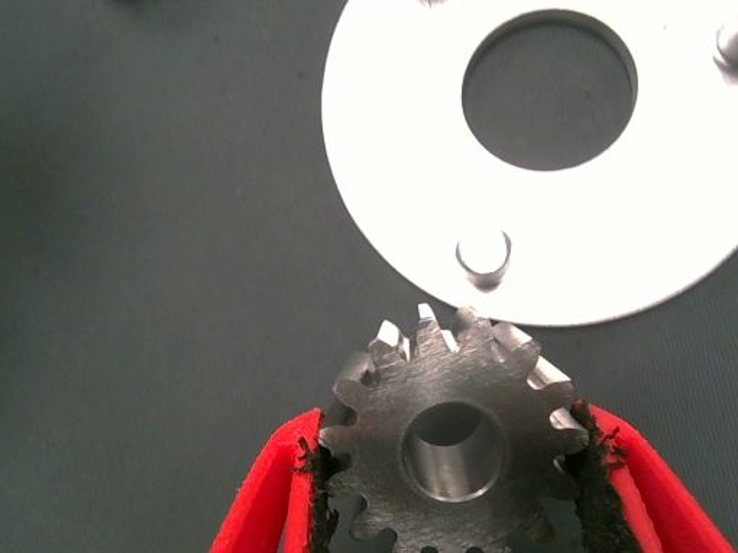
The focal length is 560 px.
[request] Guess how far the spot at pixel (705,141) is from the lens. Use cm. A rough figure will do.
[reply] Around 15cm
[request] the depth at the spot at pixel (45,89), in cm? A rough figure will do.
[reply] Around 20cm
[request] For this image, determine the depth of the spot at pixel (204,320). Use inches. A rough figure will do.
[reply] Around 7in
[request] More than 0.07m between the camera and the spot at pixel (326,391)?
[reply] Yep
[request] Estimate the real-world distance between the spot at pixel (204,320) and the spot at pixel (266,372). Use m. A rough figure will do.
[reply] Around 0.03m
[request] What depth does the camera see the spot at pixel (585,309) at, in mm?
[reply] Around 149mm
